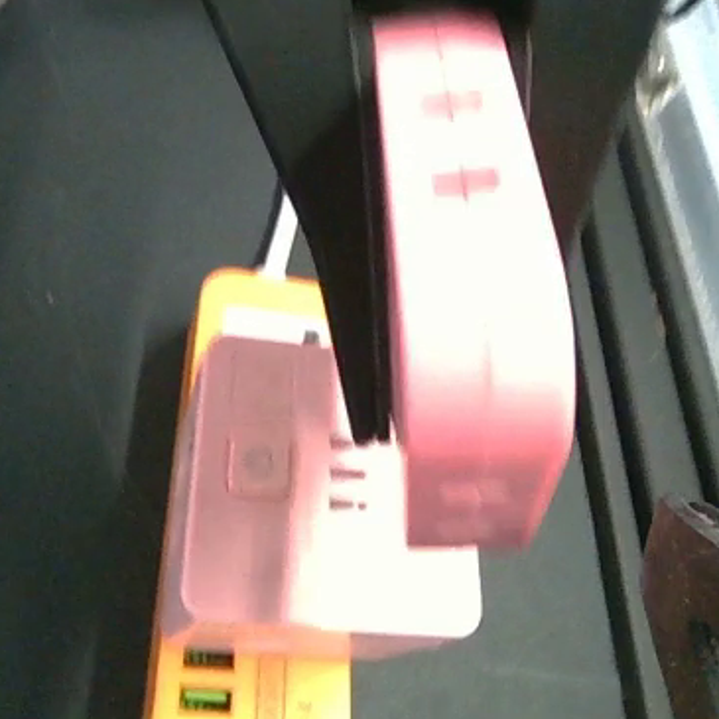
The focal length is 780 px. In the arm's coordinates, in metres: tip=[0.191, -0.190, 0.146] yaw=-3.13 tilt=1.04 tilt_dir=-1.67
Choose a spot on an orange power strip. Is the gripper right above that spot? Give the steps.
Orange power strip: at (207, 696)
Where the gripper would land: (241, 617)
Offset right in the picture ~ 0.000 m
Offset up in the picture ~ -0.008 m
Picture right, in the arm's axes = (cos(yaw), sin(yaw)) = (cos(-3.13), sin(-3.13)) = (-1.000, -0.012)
Picture up, in the arm's axes = (-sin(yaw), cos(yaw)) = (0.012, -1.000)
Move = offset right * picture right + offset up * picture up = 0.000 * (-1.000, -0.012) + (-0.008) * (0.012, -1.000) = (0.000, 0.008) m
Target = tip + move = (0.191, -0.190) + (0.000, 0.008) = (0.191, -0.182) m
Length of the move = sqrt(0.000**2 + 0.008**2) = 0.008 m
Lined up (within 0.02 m)? 0.008 < 0.02, so yes
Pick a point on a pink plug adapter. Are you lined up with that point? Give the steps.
Pink plug adapter: at (479, 296)
Where the gripper would land: (241, 617)
Offset right in the picture ~ 0.011 m
Offset up in the picture ~ 0.016 m
Picture right, in the arm's axes = (cos(yaw), sin(yaw)) = (cos(-3.13), sin(-3.13)) = (-1.000, -0.012)
Picture up, in the arm's axes = (-sin(yaw), cos(yaw)) = (0.012, -1.000)
Move = offset right * picture right + offset up * picture up = 0.011 * (-1.000, -0.012) + 0.016 * (0.012, -1.000) = (-0.011, -0.016) m
Target = tip + move = (0.191, -0.190) + (-0.011, -0.016) = (0.180, -0.206) m
Length of the move = sqrt((-0.011)**2 + (-0.016)**2) = 0.019 m
Lined up (within 0.02 m)? 0.019 < 0.02, so yes
